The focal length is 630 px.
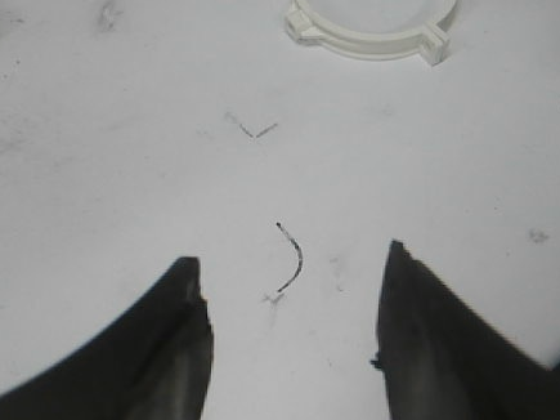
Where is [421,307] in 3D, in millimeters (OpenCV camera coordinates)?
(22, 15, 99)

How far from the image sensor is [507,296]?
1.115 feet

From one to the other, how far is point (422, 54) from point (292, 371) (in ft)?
0.729

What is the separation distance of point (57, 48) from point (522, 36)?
319 mm

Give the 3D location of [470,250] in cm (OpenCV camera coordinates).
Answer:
(10.6, 2.2, 35.3)

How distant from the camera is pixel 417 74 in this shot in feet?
1.345

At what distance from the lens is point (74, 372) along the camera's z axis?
8.0cm

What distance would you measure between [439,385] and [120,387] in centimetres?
4.3

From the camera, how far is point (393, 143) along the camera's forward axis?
0.388 m

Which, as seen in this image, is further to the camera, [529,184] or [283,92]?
[283,92]

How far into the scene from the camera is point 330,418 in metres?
0.319

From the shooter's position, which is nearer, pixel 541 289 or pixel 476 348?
pixel 476 348

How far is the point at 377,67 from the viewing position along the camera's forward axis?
0.415m

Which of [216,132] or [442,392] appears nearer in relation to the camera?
[442,392]

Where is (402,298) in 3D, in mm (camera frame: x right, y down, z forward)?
(21, 15, 108)

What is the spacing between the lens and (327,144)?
390mm

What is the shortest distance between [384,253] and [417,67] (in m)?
0.136

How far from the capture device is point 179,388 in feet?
0.320

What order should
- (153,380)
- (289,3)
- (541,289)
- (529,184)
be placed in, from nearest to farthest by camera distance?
(153,380) < (541,289) < (529,184) < (289,3)

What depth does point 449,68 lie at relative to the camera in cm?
41.1

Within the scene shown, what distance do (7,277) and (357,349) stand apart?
197 mm

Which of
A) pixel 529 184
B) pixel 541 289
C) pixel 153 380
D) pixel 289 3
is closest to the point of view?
pixel 153 380

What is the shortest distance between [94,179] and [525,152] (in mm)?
262
